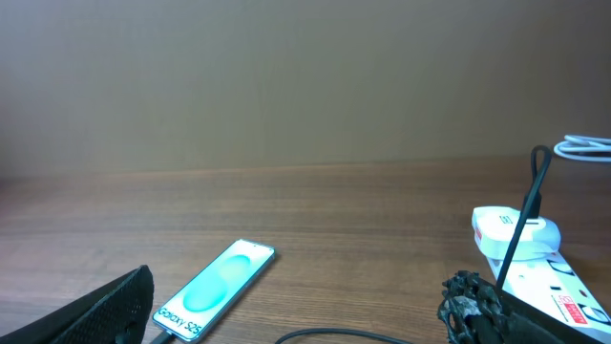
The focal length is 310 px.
The forward distance from the fingertips along the approach axis to the phone near <187, 316> is 153 millimeters.
To point right at the phone near <187, 316>, I need to shift 119 millimeters to the left and 196 millimeters down.
